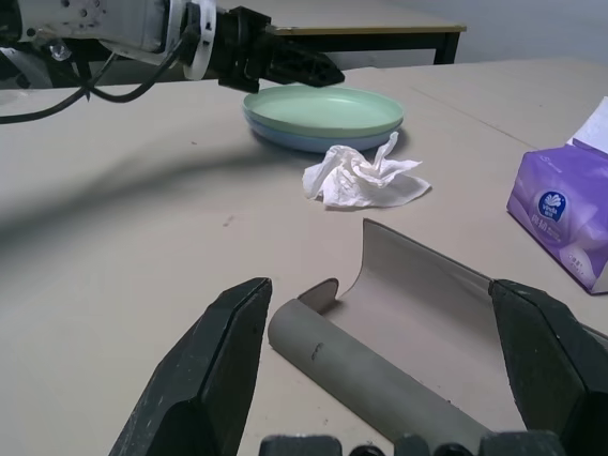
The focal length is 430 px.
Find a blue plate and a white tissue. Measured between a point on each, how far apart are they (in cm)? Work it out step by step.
Blue plate: at (317, 145), depth ~ 44.0 cm
White tissue: at (346, 181), depth ~ 37.4 cm
Difference across the image ~ 5.7 cm
Depth difference = 44.0 - 37.4 = 6.6 cm
Distance = sqrt(difference across the image**2 + depth difference**2) = sqrt(5.7**2 + 6.6**2) = 8.7 cm
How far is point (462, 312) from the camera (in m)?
0.25
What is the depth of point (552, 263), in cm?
33.3
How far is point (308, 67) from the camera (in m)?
0.39
